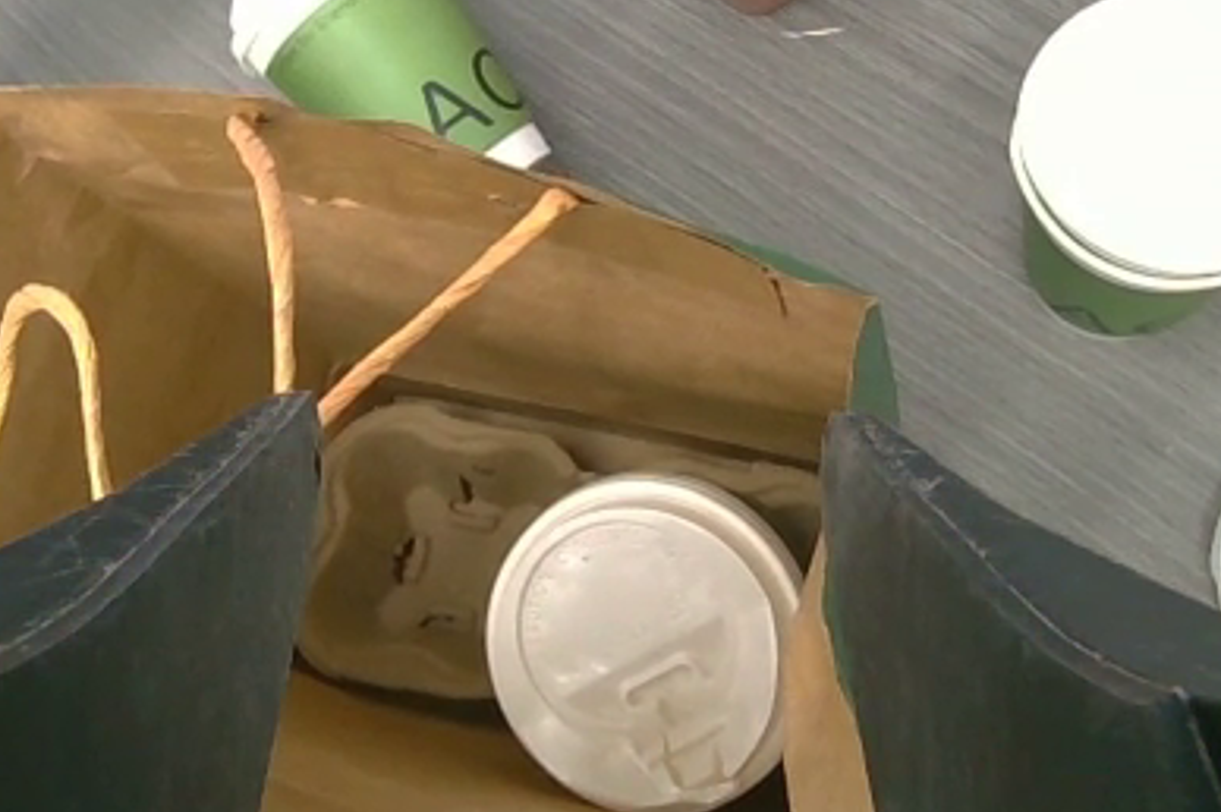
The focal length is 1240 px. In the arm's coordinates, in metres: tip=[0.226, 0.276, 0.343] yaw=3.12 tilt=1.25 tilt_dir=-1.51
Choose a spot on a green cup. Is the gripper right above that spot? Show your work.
Green cup: at (363, 29)
Going straight down, the gripper lands at: (744, 610)
Offset right in the picture ≈ -0.137 m
Offset up in the picture ≈ 0.218 m
Picture right, in the arm's axes = (cos(yaw), sin(yaw)) = (cos(3.12), sin(3.12)) = (-1.000, 0.022)
Picture up, in the arm's axes = (-sin(yaw), cos(yaw)) = (-0.022, -1.000)
Move = offset right × picture right + offset up × picture up = -0.137 × (-1.000, 0.022) + 0.218 × (-0.022, -1.000) = (0.132, -0.221) m
Target = tip + move = (0.226, 0.276) + (0.132, -0.221) = (0.358, 0.055) m
Length of the move = √(0.132² + (-0.221)²) = 0.257 m
Lined up (within 0.02 m)? 0.257 ≥ 0.02, so no
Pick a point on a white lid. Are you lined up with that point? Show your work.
White lid: at (1187, 121)
Going straight down, the gripper lands at: (744, 610)
Offset right in the picture ≈ 0.129 m
Offset up in the picture ≈ 0.133 m
Picture right, in the arm's axes = (cos(yaw), sin(yaw)) = (cos(3.12), sin(3.12)) = (-1.000, 0.022)
Picture up, in the arm's axes = (-sin(yaw), cos(yaw)) = (-0.022, -1.000)
Move = offset right × picture right + offset up × picture up = 0.129 × (-1.000, 0.022) + 0.133 × (-0.022, -1.000) = (-0.132, -0.130) m
Target = tip + move = (0.226, 0.276) + (-0.132, -0.130) = (0.094, 0.146) m
Length of the move = √((-0.132)² + (-0.130)²) = 0.185 m
Lined up (within 0.02 m)? 0.185 ≥ 0.02, so no
